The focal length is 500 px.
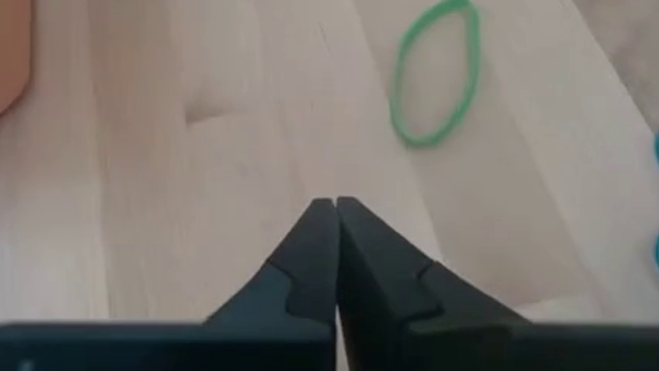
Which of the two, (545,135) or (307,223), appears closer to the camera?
(307,223)

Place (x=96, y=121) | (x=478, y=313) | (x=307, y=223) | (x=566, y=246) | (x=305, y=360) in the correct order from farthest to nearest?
(x=96, y=121) > (x=566, y=246) > (x=307, y=223) > (x=478, y=313) > (x=305, y=360)

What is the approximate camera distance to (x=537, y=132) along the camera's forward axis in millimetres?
213

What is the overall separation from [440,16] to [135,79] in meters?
0.153

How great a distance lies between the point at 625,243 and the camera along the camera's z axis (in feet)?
0.641

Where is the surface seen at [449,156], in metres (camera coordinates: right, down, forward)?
(0.049, -0.012, 0.214)

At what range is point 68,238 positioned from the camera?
22.3 cm

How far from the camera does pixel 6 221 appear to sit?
229 millimetres

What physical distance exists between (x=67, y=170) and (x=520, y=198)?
20.4cm

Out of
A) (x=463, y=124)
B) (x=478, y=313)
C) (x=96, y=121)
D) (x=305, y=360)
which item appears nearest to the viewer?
(x=305, y=360)

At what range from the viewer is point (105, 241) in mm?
220

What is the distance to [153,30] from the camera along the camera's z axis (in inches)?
10.10

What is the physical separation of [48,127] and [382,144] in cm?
16.9

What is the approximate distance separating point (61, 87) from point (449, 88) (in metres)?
0.196

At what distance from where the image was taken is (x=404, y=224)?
0.207 m

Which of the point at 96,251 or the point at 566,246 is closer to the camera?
the point at 566,246

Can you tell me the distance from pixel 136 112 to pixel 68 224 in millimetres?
62

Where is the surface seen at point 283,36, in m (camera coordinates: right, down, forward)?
(-0.023, -0.074, 0.244)

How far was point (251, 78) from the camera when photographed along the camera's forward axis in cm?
23.9

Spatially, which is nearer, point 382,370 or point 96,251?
point 382,370

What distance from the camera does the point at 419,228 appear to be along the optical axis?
0.676 ft

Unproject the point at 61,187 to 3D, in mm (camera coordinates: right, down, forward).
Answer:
(-129, 1, 232)

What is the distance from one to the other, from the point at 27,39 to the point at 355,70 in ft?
0.585
